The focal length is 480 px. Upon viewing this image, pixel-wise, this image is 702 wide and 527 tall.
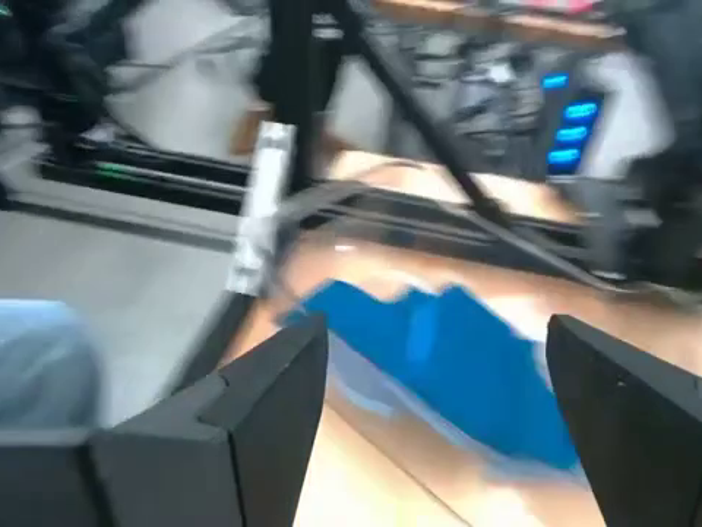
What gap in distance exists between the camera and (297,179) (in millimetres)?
448

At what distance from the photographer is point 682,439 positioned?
5.9 centimetres

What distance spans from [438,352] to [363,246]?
156mm

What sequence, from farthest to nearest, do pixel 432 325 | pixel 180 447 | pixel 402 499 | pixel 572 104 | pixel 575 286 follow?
pixel 572 104, pixel 575 286, pixel 432 325, pixel 402 499, pixel 180 447

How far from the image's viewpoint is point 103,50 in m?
0.473

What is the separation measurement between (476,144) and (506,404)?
6.602 feet

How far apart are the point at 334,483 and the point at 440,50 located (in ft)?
10.307

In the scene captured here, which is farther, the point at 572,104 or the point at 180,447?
the point at 572,104

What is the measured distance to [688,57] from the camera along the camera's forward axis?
342 mm

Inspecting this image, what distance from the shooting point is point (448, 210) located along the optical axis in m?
0.487

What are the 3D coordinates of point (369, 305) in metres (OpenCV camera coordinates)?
(0.015, 0.032, 0.368)

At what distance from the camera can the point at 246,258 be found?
40.8cm

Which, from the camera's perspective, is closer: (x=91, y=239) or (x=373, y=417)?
(x=373, y=417)

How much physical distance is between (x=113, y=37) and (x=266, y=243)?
275 millimetres

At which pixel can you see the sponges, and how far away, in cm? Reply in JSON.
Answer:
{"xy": [440, 360], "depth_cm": 33.9}

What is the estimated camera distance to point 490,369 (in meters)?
0.333

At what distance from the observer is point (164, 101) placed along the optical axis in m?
2.739

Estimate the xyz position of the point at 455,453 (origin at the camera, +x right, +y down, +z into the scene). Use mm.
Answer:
(68, 122, 301)
